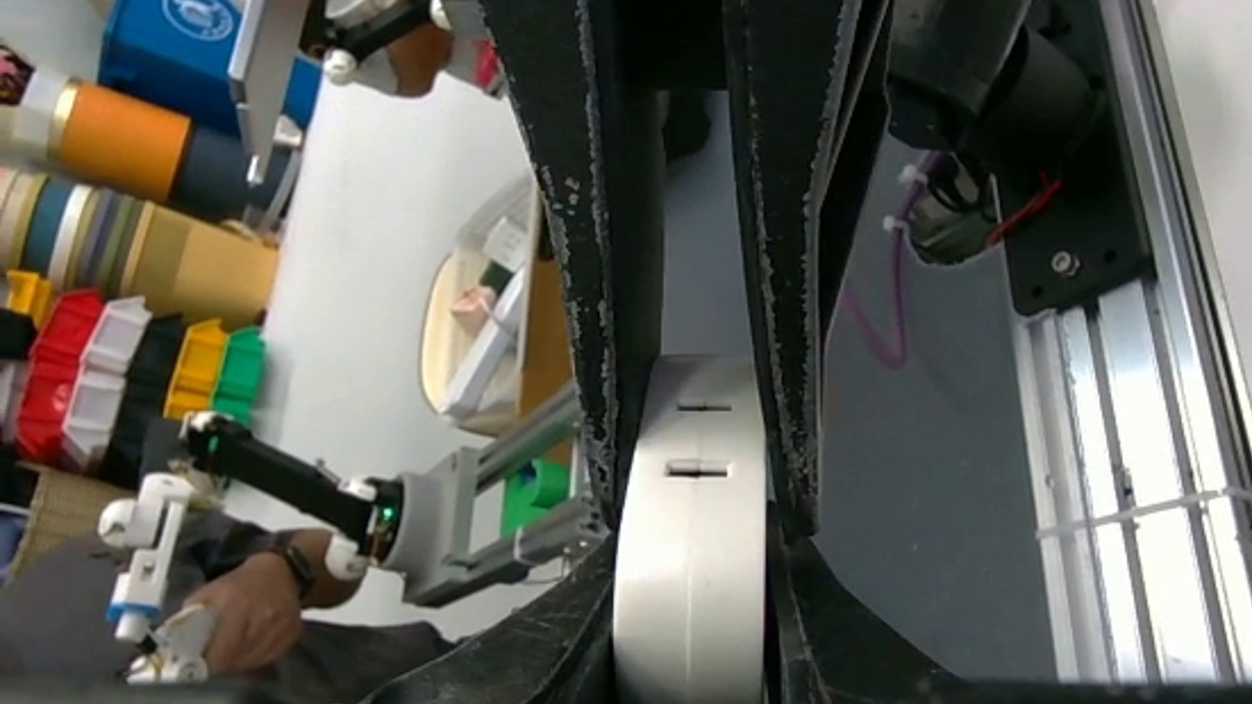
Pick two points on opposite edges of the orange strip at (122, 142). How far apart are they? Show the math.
Actual span ≈ 22.0 cm
Edge pixels: (108, 185), (136, 101)
Span in the image = √((136 - 108)² + (185 - 101)²) = 89 px
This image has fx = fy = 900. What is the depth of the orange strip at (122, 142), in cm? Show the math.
Distance = focal length × actual span / span in the image = 900 × 22.0 / 89 = 222.5 cm
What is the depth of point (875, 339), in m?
0.537
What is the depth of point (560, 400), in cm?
82.8
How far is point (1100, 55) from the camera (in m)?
0.442
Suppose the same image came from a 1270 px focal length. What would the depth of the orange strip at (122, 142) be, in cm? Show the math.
Distance = focal length × actual span / span in the image = 1270 × 22.0 / 89 = 313.9 cm
